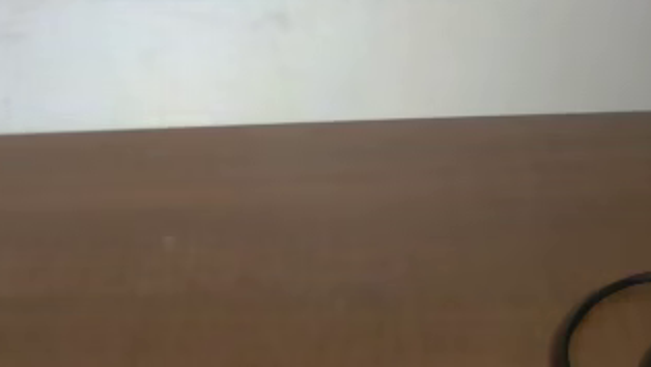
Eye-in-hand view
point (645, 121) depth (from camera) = 59 cm
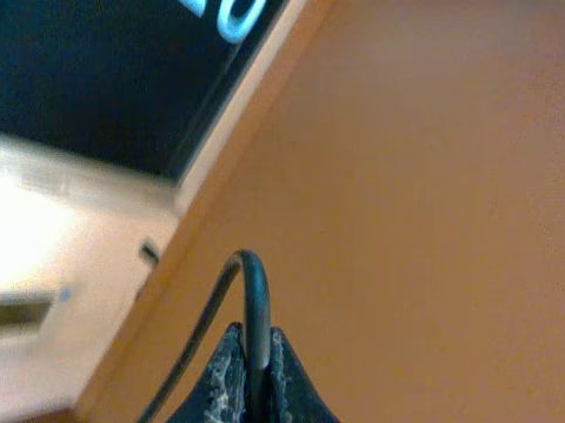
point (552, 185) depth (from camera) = 33 cm
